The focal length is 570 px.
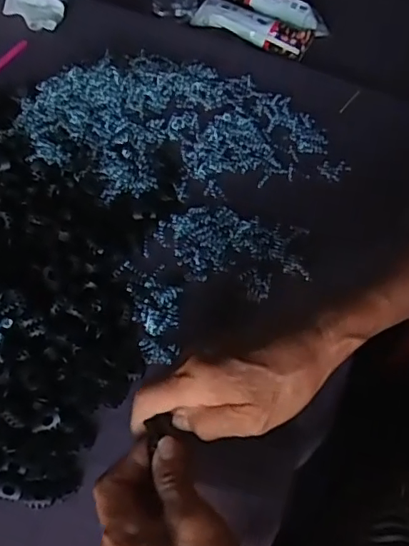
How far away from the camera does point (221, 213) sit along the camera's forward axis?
0.520 metres

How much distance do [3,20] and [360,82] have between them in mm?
449

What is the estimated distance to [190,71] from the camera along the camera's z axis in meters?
0.626

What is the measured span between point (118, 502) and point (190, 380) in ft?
0.250

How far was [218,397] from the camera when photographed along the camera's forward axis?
0.329m

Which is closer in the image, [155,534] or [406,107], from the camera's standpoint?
[155,534]

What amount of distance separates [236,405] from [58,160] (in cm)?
31.7

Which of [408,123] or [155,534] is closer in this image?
[155,534]

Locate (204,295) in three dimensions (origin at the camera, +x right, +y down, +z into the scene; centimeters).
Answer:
(0.0, 1.8, 48.1)

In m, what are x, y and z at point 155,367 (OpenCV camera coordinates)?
(-0.038, 0.072, 0.447)

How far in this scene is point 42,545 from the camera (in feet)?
1.258

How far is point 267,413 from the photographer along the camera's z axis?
327 millimetres

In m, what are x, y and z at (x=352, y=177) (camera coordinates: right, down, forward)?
(0.145, -0.095, 0.550)

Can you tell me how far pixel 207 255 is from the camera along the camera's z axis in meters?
0.501

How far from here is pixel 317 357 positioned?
331 mm

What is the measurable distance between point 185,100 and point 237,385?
38.1cm

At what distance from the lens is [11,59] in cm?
63.9

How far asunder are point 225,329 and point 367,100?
1.072 ft

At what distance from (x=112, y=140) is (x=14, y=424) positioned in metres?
0.292

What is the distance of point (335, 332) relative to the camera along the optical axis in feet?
1.107

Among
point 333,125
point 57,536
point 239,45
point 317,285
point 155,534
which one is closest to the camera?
point 155,534

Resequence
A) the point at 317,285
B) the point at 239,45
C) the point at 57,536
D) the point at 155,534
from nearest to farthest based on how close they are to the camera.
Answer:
the point at 155,534, the point at 57,536, the point at 317,285, the point at 239,45

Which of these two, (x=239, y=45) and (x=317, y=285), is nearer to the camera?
(x=317, y=285)
